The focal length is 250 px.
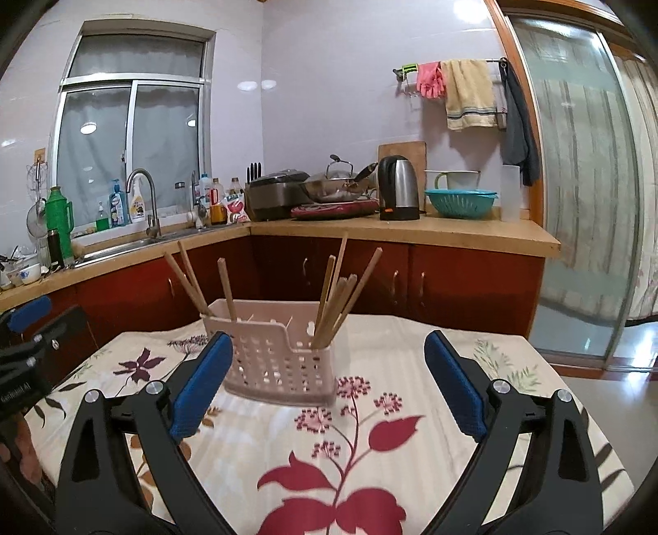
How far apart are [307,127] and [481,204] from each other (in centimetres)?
116.7

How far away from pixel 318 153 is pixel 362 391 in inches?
55.67

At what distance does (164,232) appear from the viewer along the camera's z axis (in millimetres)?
1218

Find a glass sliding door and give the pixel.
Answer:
(576, 185)

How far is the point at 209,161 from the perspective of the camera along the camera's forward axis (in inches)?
56.54

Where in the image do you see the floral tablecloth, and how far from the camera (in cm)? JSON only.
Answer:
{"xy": [370, 432], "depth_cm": 27.8}

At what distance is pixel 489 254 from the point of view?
0.55 meters

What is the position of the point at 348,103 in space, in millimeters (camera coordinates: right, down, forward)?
(107, -924, 1243)

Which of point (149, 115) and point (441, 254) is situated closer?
point (441, 254)

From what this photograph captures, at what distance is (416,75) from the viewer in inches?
36.77

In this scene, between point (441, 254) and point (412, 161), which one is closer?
point (441, 254)

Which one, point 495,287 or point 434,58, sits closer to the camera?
point 495,287

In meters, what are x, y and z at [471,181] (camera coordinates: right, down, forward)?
(0.550, -0.324, 0.838)

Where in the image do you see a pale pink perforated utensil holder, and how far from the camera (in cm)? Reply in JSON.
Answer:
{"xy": [276, 358], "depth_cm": 31.5}

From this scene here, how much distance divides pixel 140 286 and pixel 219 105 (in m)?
1.35

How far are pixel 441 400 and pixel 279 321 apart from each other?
275mm

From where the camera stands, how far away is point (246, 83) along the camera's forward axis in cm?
148.9

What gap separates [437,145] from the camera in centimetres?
103.3

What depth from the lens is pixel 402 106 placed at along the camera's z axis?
3.512 ft

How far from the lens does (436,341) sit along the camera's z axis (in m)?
0.10
